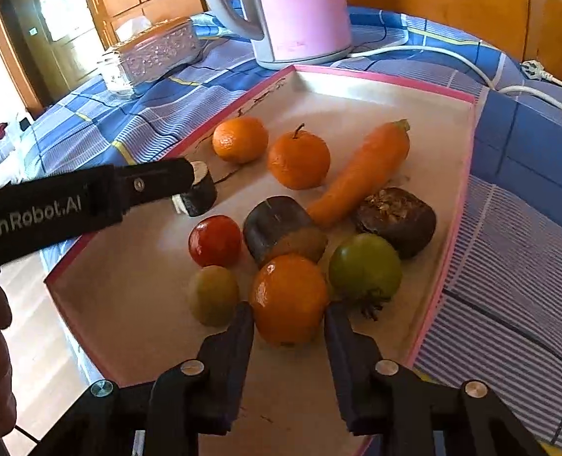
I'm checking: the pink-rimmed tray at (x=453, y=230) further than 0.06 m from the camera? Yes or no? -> Yes.
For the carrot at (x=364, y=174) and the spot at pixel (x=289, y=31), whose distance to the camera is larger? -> The spot at pixel (x=289, y=31).
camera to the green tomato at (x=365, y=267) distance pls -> Roughly 0.123 m.
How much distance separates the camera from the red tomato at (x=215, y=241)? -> Roughly 0.152 m.
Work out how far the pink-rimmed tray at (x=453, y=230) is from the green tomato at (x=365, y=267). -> Roughly 0.046 m.
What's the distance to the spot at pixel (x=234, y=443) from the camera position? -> Roughly 0.103 m.
